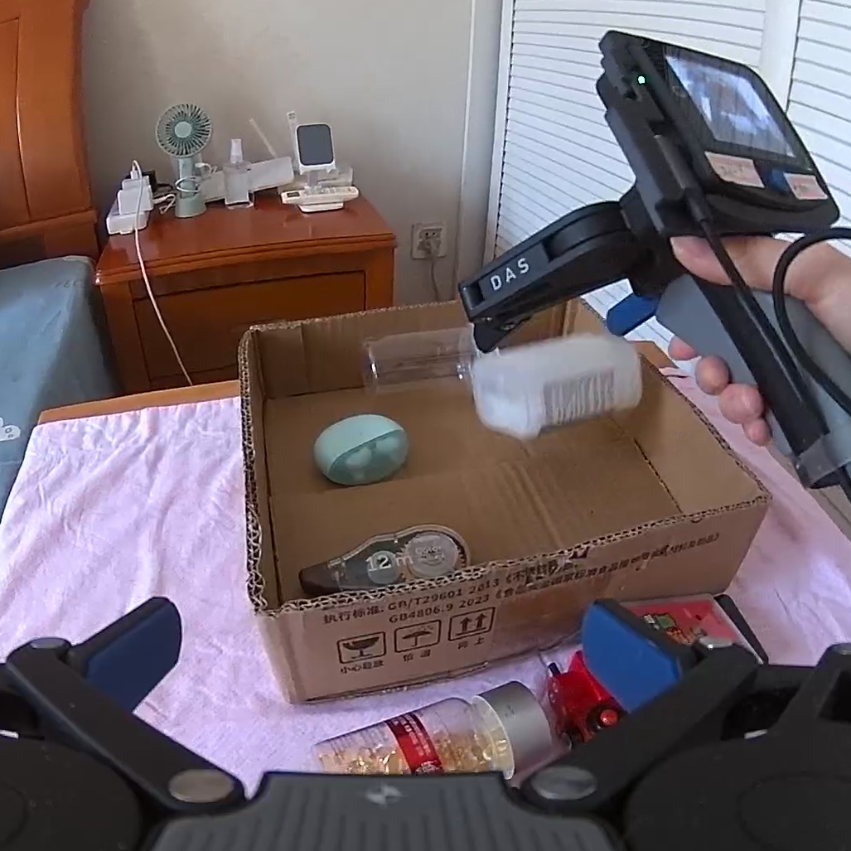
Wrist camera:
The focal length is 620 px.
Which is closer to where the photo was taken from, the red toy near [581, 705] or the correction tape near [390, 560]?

Closer: the red toy

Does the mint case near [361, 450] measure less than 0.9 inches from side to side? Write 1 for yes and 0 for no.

0

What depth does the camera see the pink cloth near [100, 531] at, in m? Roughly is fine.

The depth is 0.36 meters.

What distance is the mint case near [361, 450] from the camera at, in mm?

The mint case near [361, 450] sits about 367 millimeters away.

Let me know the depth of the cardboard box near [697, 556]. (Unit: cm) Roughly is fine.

Estimated at 27 centimeters.

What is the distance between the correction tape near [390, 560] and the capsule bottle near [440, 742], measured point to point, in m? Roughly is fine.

It comes to 0.11 meters.

